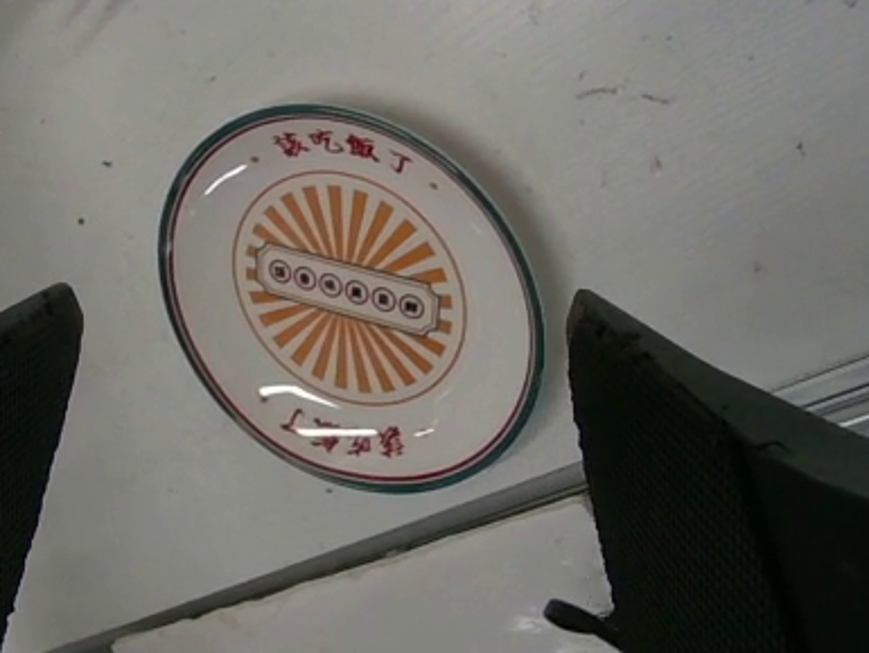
Is the white plate's width under 300 mm? Write 1 for yes and 0 for no. Answer: 1
Estimate the distance between the camera and the white plate. Use millimetres. Answer: 423 mm
